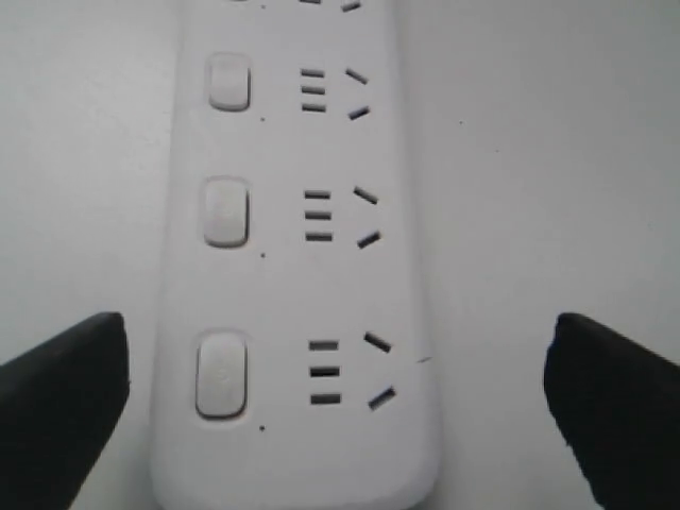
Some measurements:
The z-distance from the camera to the strip at (307,266) is 0.14 metres.
The z-distance from the camera to the surface at (66,175) is 0.16 metres.
The z-distance from the camera to the surface at (566,41) is 0.22 metres.
The z-distance from the camera to the surface at (319,339) is 0.13 metres.
